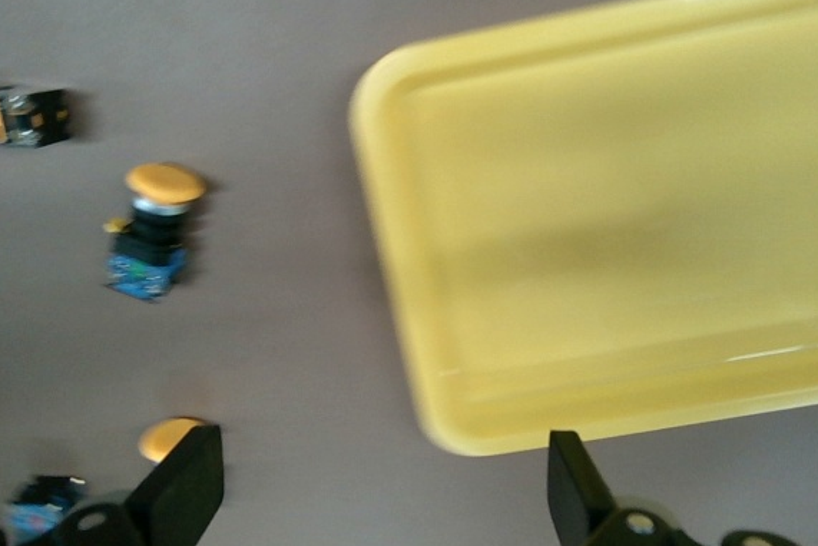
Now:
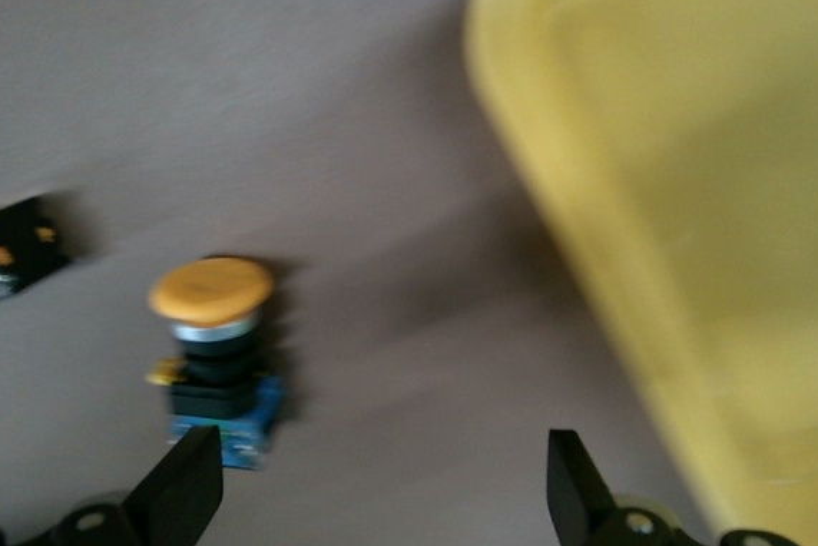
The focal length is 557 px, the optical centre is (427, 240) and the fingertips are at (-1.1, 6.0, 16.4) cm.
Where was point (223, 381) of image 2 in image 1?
[154, 240]
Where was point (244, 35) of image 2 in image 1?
[234, 45]
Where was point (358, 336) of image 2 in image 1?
[244, 244]
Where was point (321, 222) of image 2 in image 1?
[244, 166]
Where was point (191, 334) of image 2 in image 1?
[143, 206]
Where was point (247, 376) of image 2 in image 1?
[168, 244]
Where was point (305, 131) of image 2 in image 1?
[253, 110]
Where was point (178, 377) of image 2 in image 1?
[123, 230]
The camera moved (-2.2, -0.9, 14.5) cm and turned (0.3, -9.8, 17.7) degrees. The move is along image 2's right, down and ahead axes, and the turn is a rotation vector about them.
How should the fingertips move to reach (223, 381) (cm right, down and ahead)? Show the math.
In image 1: (154, 240)
Lens distortion: small
Corrected for the turn = (154, 240) rotated by (-0.3, 9.8, -17.7) degrees = (275, 307)
Parallax in y = 307 − 381 = -74 px
Pixels from centre = 307 − 240 = 67 px
Depth = (focal length × move down − pixels from centre × move ahead) ÷ parallax = (557 × (-0.9) − 67 × 14.5) ÷ (-74) = (-501.3 − 971.5) ÷ (-74) = -1472.8 ÷ (-74) = 19.9 cm
Right of the camera = (x − centre x) × depth ÷ focal length = (223 − 427) × 19.9 ÷ 557 = -7.3 cm
Down from the camera = (y − centre y) × depth ÷ focal length = (381 − 240) × 19.9 ÷ 557 = 5.0 cm
Offset = (right, down, depth) − fingertips = (-7.3, 5.0, 19.9) − (-1.1, 6.0, 16.4) = (-6.2, -1.0, 3.5) cm
Would the fingertips close on that exact spot? no
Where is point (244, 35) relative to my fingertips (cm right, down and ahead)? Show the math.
In image 1: (234, 45)
Lens distortion: small
Corrected for the turn = (234, 45) rotated by (-0.3, 9.8, -17.7) degrees = (288, 108)
Parallax in y = 108 − 35 = 73 px
Pixels from centre = 108 − 240 = -132 px
Depth = (focal length × move down − pixels from centre × move ahead) ÷ parallax = (557 × (-0.9) − (-132) × 14.5) ÷ 73 = (-501.3 − (-1914)) ÷ 73 = 1412.7 ÷ 73 = 19.4 cm
Right of the camera = (x − centre x) × depth ÷ focal length = (244 − 427) × 19.4 ÷ 557 = -6.4 cm
Down from the camera = (y − centre y) × depth ÷ focal length = (35 − 240) × 19.4 ÷ 557 = -7.1 cm
Offset = (right, down, depth) − fingertips = (-6.4, -7.1, 19.4) − (-1.1, 6.0, 16.4) = (-5.3, -13.1, 3.0) cm
Would the fingertips close on that exact spot? no
